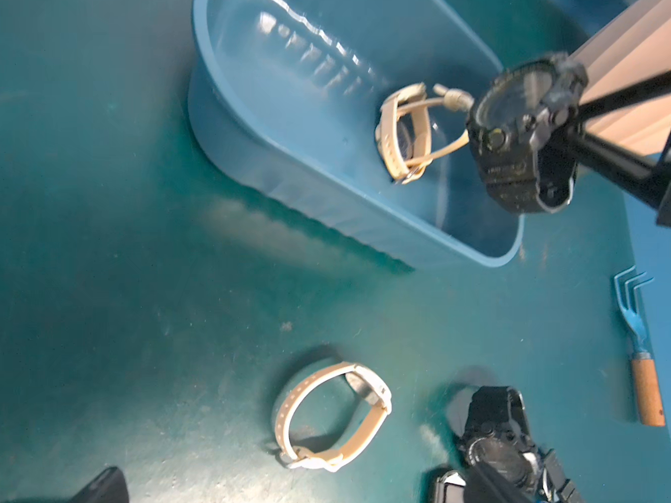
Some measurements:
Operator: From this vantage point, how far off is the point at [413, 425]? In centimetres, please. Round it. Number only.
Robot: 25
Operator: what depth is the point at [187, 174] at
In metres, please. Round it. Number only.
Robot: 0.19
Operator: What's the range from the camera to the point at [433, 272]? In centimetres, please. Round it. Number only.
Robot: 29
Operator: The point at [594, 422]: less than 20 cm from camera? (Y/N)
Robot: N.
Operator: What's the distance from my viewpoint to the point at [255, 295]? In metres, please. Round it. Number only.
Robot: 0.20
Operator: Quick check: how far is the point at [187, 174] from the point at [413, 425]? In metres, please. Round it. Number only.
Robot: 0.22
